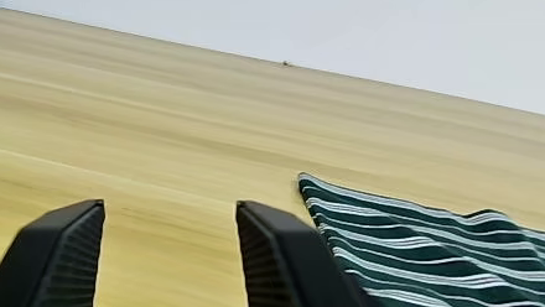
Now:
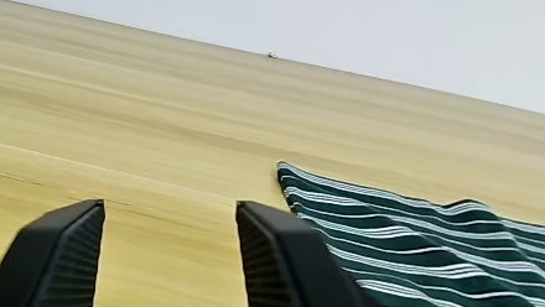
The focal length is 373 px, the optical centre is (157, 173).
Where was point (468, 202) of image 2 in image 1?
[489, 212]
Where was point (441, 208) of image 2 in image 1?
[462, 218]
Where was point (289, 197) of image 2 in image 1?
[311, 208]
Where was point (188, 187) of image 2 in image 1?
[214, 198]
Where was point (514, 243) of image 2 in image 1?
[535, 253]
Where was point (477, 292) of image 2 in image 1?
[498, 302]
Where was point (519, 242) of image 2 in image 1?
[540, 251]
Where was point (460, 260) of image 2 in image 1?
[481, 270]
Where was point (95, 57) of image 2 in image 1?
[116, 69]
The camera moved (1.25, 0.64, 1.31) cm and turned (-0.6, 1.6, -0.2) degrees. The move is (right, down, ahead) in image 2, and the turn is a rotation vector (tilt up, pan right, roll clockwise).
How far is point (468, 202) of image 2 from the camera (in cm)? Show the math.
Same point in image 1: (489, 212)
Lens distortion: small
Without the rotation = (489, 212) rotated by (0.6, -1.6, 0.2) degrees = (470, 208)
Parallax in y = 208 − 202 = 6 px, too small to triangulate
Depth by eye ≈ 31.7 cm
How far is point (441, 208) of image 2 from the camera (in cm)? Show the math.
Same point in image 1: (462, 218)
Lens distortion: small
Without the rotation = (462, 218) rotated by (0.6, -1.6, 0.2) degrees = (445, 214)
Parallax in y = 214 − 208 = 6 px, too small to triangulate
Depth by eye ≈ 32.4 cm
